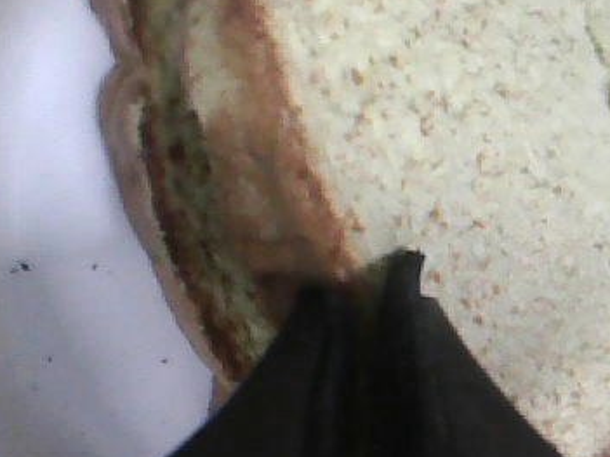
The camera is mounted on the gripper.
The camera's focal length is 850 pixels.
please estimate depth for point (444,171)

About 0.138 m.

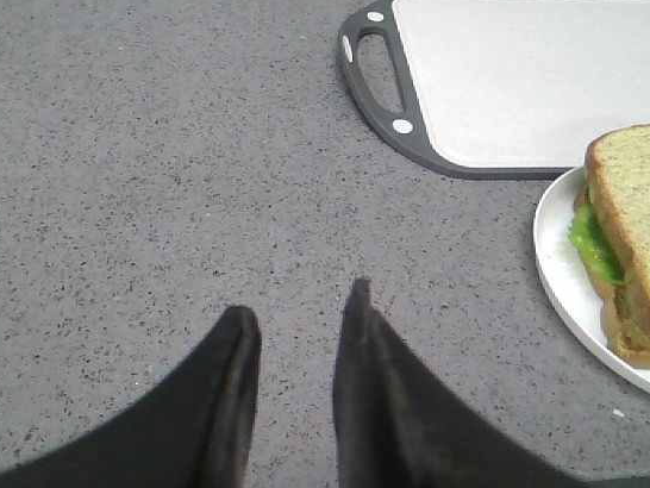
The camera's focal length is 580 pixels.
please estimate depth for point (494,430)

About 0.081 m.

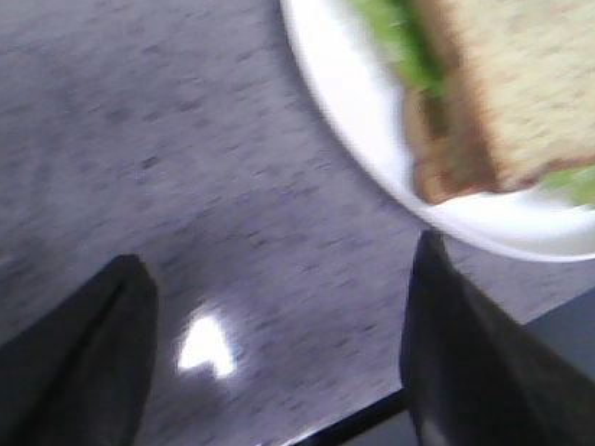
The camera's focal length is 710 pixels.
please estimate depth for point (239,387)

About 0.225 m.

